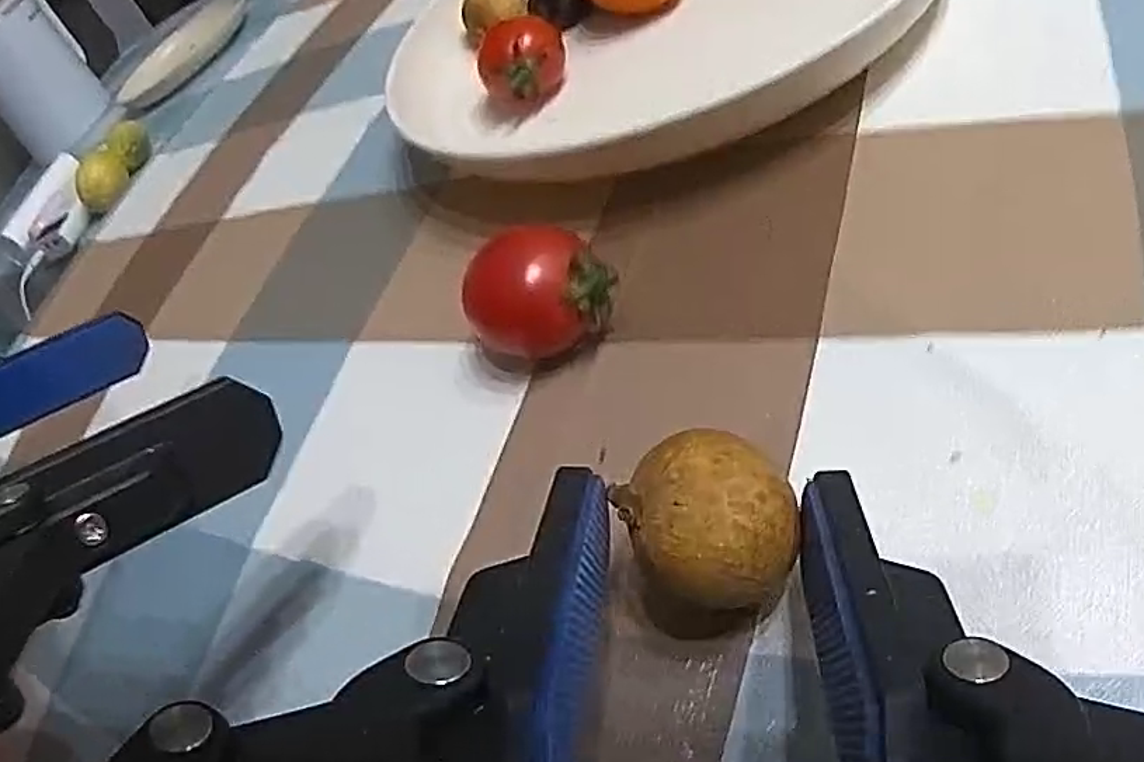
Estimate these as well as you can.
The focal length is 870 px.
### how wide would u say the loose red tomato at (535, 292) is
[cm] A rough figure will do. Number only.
3

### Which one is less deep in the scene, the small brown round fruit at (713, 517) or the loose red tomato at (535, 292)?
small brown round fruit

